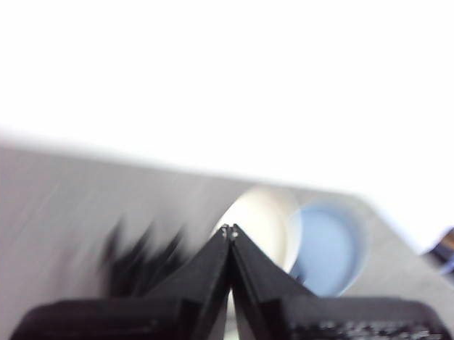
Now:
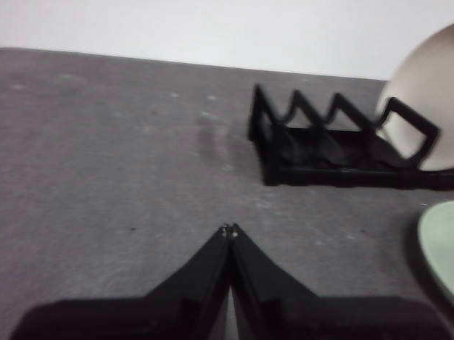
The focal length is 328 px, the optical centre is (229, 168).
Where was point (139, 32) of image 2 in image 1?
[25, 106]
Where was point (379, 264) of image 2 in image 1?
out of view
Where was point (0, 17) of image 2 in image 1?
out of view
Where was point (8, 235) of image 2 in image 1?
out of view
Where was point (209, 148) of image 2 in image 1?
[69, 260]
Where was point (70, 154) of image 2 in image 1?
out of view
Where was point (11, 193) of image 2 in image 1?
out of view
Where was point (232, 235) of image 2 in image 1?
on the gripper
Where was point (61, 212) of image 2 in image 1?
out of view
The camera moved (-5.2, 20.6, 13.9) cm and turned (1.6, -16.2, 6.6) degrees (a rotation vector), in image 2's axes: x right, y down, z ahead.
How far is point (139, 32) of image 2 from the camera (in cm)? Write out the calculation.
Same point in image 1: (25, 106)
Lens distortion: small
With the camera's turn undone = (25, 106) rotated by (-1.6, 16.2, -6.6) degrees = (133, 138)
Parallax in y = 138 − 32 = 106 px
Pixels from centre = 138 − 168 = -30 px
Depth = (focal length × move down − pixels from centre × move ahead) / parallax = (328 × 20.6 − (-30) × 13.9) / 106 = (6756.8 − (-417)) / 106 = 7173.8 / 106 = 67.7 cm
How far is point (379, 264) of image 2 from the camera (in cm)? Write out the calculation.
Same point in image 1: out of view, so can't triangulate
Depth ≈ 29.0 cm
